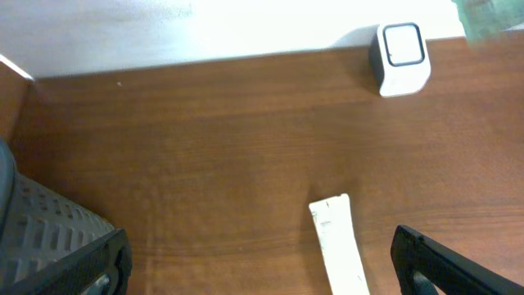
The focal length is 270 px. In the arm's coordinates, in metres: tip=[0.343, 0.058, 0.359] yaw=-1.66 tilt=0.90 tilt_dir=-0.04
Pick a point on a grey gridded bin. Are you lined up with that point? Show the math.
Grey gridded bin: pixel (47, 226)
Where the gripper would land, going straight down: (273, 266)
Gap right in the image: about -0.234 m
Gap up in the image: about 0.031 m
Image right, in the arm's axes = (cos(yaw), sin(yaw)) = (cos(-1.66), sin(-1.66)) = (-0.089, -0.996)
Image up, in the arm's axes = (-sin(yaw), cos(yaw)) = (0.996, -0.089)
Move = gap right * image right + gap up * image up = -0.234 * (-0.089, -0.996) + 0.031 * (0.996, -0.089) = (0.052, 0.230) m
Goal = tip + move = (0.343, 0.058) + (0.052, 0.230) = (0.395, 0.288) m
Length of the move = sqrt(0.052^2 + 0.230^2) = 0.236 m
Lined up (within 0.02 m)? 0.236 >= 0.02, so no
